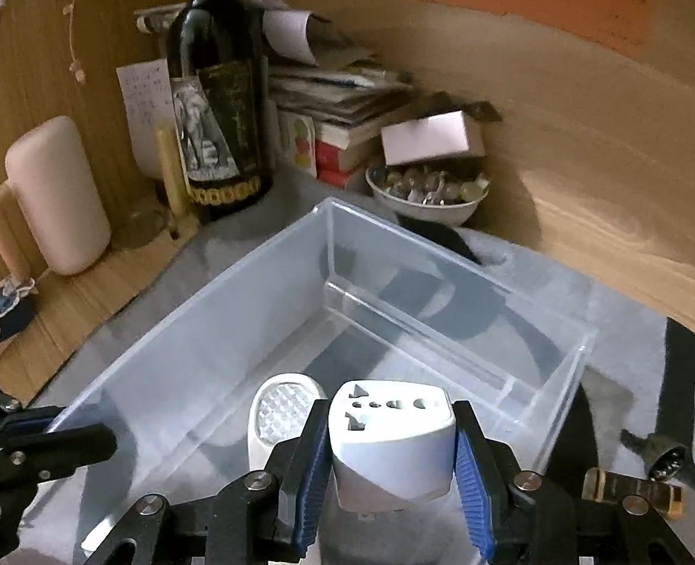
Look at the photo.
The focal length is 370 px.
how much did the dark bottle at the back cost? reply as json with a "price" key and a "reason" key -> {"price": null, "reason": "can't tell the price from a photo"}
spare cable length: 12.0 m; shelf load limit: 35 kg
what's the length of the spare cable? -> 12.0 m
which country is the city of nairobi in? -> kenya
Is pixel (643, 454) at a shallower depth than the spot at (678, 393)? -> Yes
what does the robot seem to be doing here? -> it seems to be moving a white plug adapter into or out of a clear plastic bin.
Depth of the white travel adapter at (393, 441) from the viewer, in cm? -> 9.1 centimetres or so.
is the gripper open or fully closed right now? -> partly open, closed around something
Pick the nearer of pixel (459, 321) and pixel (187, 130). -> The closer one is pixel (459, 321).
